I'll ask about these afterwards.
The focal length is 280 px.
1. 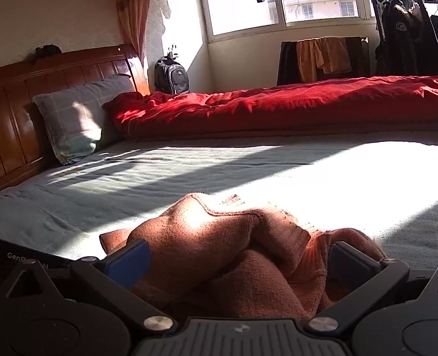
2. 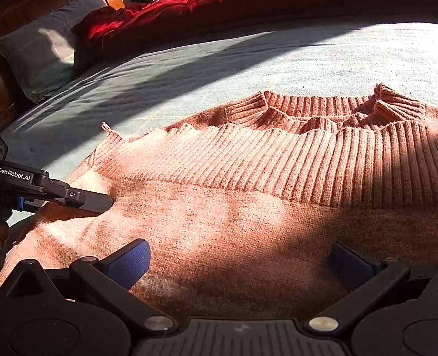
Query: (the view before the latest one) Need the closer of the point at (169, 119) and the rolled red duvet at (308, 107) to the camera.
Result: the rolled red duvet at (308, 107)
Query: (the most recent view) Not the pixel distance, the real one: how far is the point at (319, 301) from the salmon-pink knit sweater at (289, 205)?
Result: roughly 6.6 cm
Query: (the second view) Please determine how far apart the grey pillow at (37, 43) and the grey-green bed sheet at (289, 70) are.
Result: roughly 108.4 cm
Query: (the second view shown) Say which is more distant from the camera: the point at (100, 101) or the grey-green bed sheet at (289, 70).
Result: the point at (100, 101)
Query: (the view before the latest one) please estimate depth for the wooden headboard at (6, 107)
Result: roughly 99.1 cm
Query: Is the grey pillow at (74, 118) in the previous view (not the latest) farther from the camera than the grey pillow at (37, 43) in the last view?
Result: yes
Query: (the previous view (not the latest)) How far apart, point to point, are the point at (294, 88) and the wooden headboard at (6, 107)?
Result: roughly 130.2 cm
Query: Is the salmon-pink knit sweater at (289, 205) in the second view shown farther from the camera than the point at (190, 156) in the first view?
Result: no
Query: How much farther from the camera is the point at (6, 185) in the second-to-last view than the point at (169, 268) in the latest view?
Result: 84.8 cm
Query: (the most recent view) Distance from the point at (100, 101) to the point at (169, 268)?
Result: roughly 52.6 cm
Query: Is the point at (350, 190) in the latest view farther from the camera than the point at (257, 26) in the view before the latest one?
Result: no
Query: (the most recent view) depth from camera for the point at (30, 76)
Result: roughly 88.8 cm
